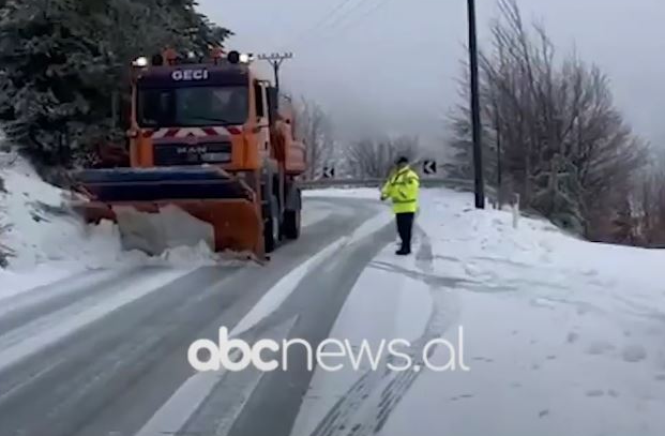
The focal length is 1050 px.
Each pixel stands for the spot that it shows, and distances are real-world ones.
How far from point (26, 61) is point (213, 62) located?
504cm

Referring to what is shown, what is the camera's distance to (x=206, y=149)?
15.9m

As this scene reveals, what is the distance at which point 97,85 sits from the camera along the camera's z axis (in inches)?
784

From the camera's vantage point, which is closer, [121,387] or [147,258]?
[121,387]

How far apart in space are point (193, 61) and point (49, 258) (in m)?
4.49

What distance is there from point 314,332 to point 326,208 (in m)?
21.4

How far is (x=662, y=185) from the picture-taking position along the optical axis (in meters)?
62.1

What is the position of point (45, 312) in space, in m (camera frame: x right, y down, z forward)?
(-2.89, 0.95, 10.52)

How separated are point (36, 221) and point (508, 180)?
94.0 feet

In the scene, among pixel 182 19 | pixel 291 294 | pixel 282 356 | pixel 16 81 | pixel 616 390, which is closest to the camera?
pixel 616 390

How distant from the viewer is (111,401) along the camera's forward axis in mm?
7010

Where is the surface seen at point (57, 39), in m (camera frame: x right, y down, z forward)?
(-5.20, -3.38, 19.67)

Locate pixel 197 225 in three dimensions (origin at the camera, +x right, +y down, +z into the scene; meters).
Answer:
(-1.91, 0.11, 14.80)

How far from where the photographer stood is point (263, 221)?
16.1 m

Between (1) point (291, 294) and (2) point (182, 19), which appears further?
(2) point (182, 19)

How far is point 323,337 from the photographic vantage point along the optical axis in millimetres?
9072

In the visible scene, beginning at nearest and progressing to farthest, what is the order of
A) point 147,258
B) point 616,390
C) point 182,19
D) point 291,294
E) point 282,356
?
1. point 616,390
2. point 282,356
3. point 291,294
4. point 147,258
5. point 182,19

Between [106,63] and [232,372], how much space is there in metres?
13.1

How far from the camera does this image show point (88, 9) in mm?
20217

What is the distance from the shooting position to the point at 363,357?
326 inches

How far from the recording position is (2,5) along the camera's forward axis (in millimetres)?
21041

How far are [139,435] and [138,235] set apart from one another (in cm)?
877
